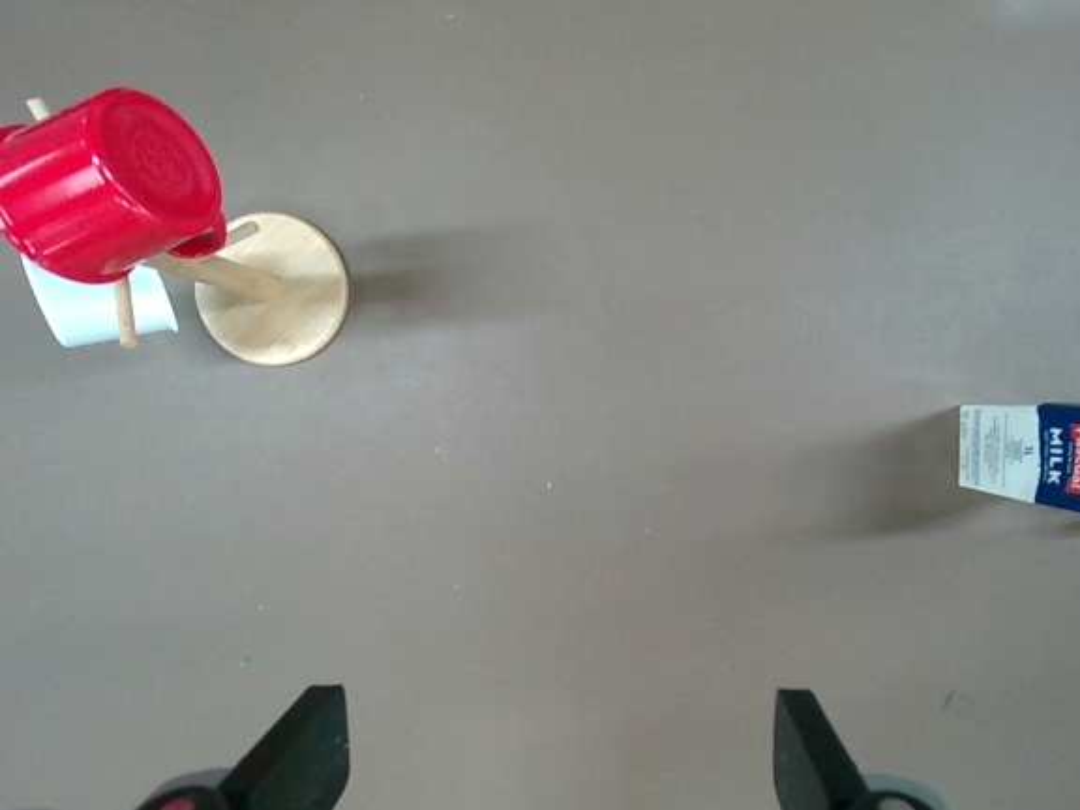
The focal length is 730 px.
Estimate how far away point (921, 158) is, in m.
0.606
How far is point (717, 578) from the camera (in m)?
0.637
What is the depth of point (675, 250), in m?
0.612
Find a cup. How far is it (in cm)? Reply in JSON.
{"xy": [109, 182], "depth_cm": 30.6}
